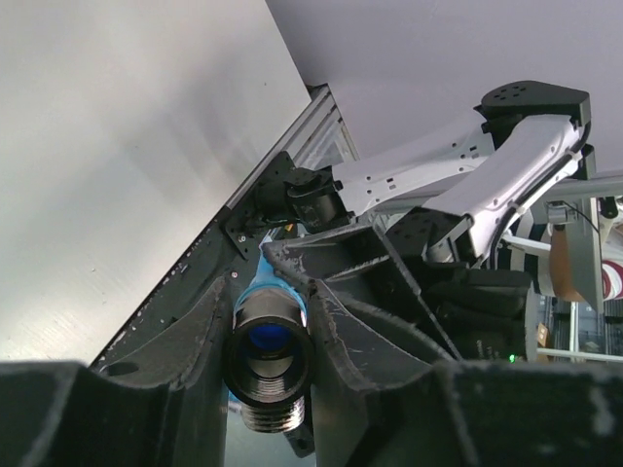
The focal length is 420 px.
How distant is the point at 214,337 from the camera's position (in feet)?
0.299

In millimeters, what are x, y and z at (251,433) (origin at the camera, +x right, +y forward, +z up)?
(-90, 611, -297)

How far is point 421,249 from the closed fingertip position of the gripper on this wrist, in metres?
0.229

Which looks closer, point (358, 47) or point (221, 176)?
point (221, 176)

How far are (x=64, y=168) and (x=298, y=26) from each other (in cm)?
52.9

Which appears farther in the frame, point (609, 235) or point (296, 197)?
point (609, 235)

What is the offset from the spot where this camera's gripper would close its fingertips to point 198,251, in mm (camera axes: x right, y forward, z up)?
(-137, 398, -6)

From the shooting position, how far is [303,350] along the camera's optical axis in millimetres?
112

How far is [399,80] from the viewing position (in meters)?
0.772

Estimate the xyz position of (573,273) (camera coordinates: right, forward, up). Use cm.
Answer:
(64.8, 109.1, -10.0)

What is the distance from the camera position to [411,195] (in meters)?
0.904

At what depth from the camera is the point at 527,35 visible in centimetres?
65.0

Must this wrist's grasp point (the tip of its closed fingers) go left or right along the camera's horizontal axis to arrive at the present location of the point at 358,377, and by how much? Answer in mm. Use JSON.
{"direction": "right", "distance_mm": 22}

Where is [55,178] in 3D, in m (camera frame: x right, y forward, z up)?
(-0.261, 0.404, 0.056)

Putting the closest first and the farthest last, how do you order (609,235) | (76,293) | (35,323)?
(35,323) < (76,293) < (609,235)

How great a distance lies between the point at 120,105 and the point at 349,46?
0.454m

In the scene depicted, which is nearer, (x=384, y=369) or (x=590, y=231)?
(x=384, y=369)

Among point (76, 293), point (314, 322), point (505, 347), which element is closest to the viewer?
point (314, 322)

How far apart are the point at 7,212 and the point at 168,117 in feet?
0.747

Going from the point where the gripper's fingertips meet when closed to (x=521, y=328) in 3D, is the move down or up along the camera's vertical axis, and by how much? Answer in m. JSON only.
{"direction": "down", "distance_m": 0.043}

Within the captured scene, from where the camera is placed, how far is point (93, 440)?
0.036 meters

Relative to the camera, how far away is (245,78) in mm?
645

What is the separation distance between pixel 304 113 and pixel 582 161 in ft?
1.473

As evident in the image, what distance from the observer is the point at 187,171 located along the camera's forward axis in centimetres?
54.3

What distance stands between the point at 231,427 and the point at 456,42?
2.251 ft

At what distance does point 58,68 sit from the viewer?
0.412m

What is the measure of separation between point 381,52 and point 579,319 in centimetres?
420.7
